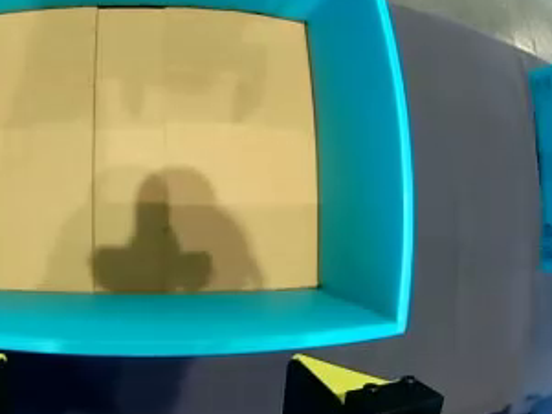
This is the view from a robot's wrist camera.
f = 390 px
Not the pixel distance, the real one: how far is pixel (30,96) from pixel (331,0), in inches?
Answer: 11.5 in
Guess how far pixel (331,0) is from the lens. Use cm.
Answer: 32.1 cm
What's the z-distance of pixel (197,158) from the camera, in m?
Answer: 0.343 m
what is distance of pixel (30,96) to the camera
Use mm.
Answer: 293 mm
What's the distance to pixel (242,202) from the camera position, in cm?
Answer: 35.5 cm
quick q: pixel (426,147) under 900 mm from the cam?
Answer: yes
